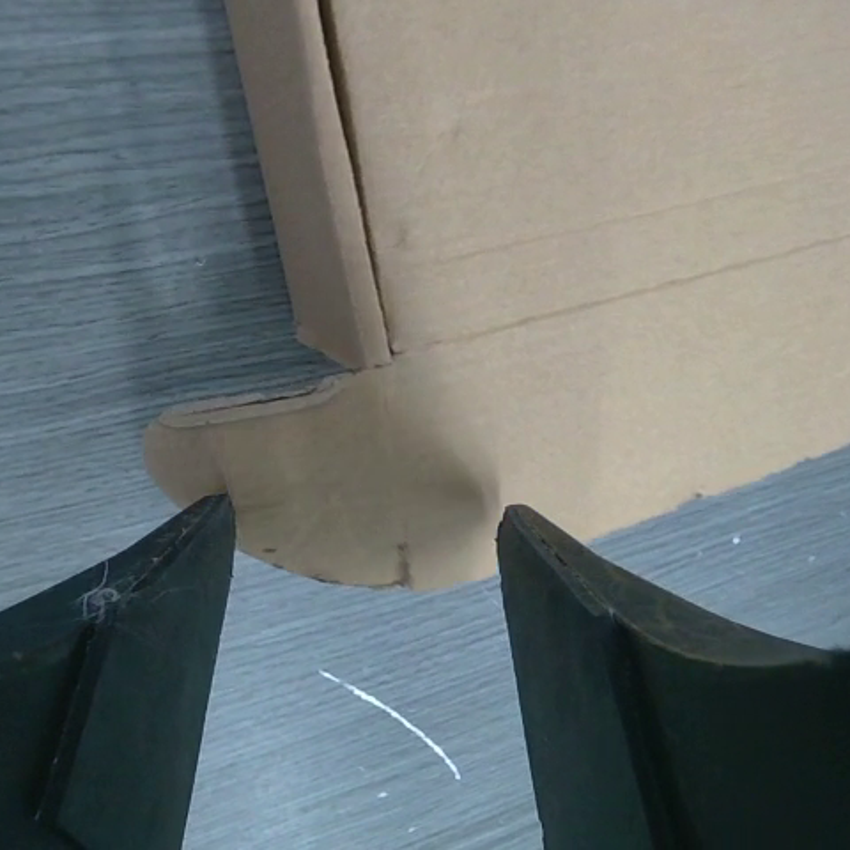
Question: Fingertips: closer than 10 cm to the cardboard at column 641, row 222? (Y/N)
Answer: Y.

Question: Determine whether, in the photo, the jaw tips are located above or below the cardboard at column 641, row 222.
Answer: Below.

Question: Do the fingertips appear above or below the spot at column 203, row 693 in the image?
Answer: Above.

